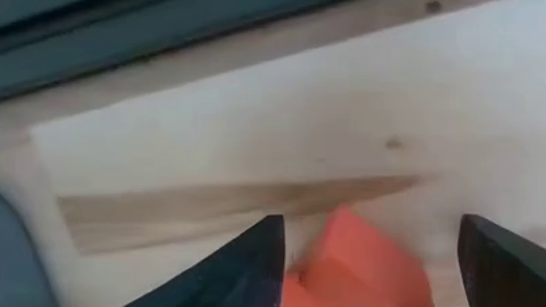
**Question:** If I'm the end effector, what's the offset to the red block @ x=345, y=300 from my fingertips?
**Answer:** Left by 0.8cm, then down by 1.0cm, then back by 1.2cm

